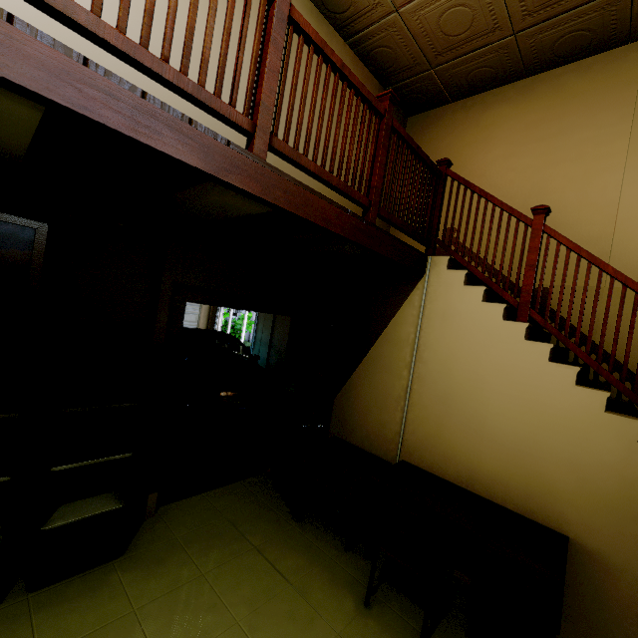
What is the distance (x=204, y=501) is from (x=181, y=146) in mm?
3467

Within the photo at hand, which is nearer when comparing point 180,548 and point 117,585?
point 117,585

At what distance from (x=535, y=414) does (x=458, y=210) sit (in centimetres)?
322

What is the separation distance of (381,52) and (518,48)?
5.52ft

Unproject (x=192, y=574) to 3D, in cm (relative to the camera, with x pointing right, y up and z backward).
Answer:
(-100, -203, -253)

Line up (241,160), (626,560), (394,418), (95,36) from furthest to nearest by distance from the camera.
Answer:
1. (394,418)
2. (626,560)
3. (241,160)
4. (95,36)

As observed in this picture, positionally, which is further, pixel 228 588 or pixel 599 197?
pixel 599 197

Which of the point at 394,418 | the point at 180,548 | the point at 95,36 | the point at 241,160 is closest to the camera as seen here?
the point at 95,36

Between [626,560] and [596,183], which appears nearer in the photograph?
[626,560]

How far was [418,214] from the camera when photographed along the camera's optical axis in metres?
3.23

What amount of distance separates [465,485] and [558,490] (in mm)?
730

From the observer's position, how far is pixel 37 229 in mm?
2201

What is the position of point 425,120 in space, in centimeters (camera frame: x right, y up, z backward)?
(176, 330, -529)

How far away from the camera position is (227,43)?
1.61 m

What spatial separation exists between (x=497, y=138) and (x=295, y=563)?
5697 millimetres

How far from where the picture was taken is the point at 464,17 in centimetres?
364

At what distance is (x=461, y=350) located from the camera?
10.2 feet

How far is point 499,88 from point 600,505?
5.18 metres

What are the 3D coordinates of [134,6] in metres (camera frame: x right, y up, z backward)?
(-1.45, 2.46, -2.51)

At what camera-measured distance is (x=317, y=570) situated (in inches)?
109

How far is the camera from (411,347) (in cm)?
347

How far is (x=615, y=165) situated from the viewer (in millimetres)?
3625

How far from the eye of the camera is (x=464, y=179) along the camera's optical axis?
332 centimetres
